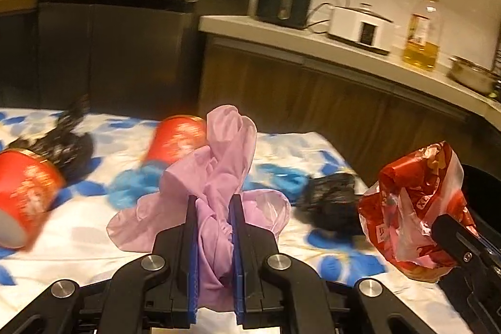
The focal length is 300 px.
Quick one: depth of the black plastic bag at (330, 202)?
28.7 centimetres
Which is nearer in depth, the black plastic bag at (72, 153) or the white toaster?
the black plastic bag
